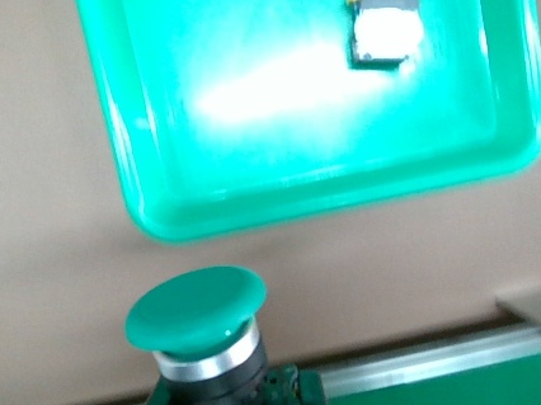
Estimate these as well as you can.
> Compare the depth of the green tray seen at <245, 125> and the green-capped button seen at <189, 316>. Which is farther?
the green tray
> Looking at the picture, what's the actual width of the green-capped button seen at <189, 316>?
4.0 cm
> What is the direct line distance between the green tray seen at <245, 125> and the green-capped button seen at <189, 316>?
19.4 cm
